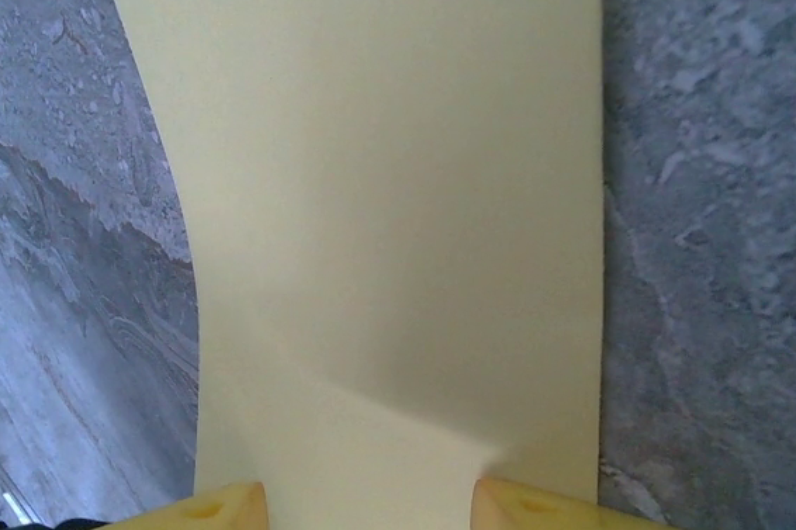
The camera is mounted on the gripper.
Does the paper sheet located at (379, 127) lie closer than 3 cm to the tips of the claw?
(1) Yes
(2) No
2
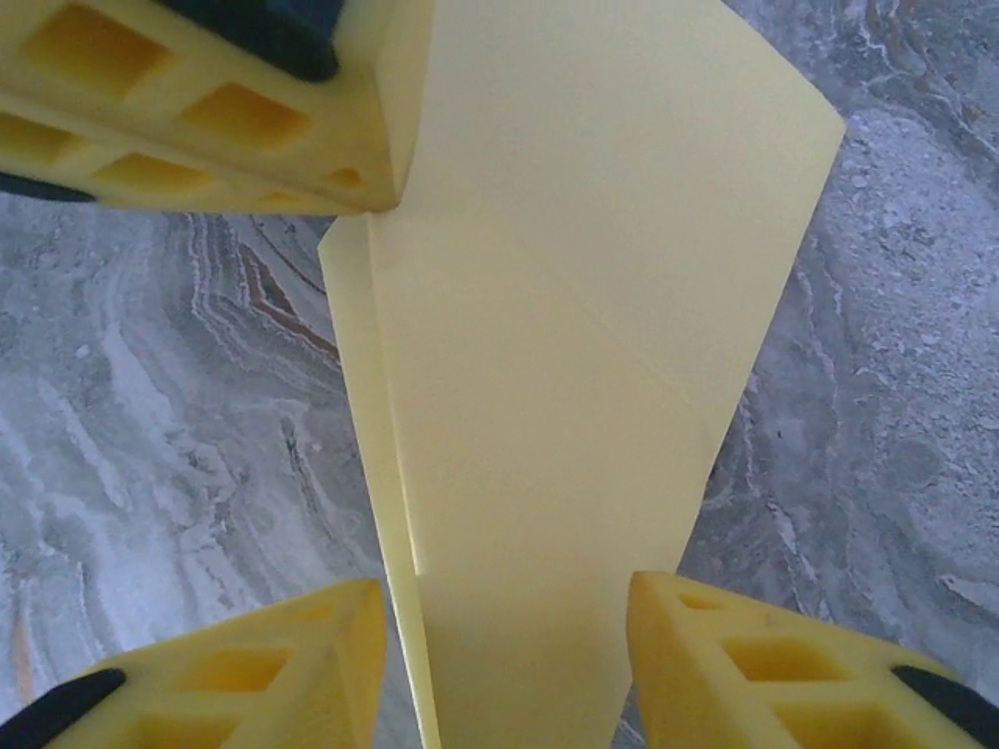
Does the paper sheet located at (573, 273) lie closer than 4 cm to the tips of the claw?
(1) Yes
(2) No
2
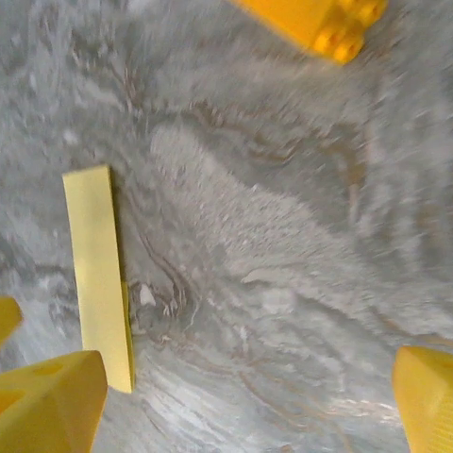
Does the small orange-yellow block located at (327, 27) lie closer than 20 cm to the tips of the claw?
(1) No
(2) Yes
2
